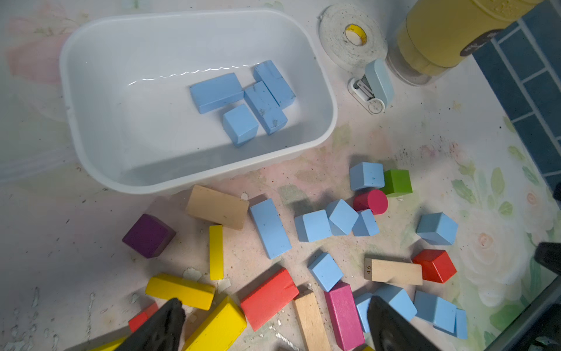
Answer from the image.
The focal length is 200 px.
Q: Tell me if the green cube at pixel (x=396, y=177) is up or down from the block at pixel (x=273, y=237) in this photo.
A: up
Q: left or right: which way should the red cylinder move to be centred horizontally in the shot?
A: left
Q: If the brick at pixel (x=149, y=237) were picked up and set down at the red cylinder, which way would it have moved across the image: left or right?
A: right
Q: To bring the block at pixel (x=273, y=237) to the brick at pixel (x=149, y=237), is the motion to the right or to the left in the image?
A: left
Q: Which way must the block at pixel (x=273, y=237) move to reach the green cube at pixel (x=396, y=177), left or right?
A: right
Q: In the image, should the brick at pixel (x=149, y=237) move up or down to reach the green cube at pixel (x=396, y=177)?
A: up
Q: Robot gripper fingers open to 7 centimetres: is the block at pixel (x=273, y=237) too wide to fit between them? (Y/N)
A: N
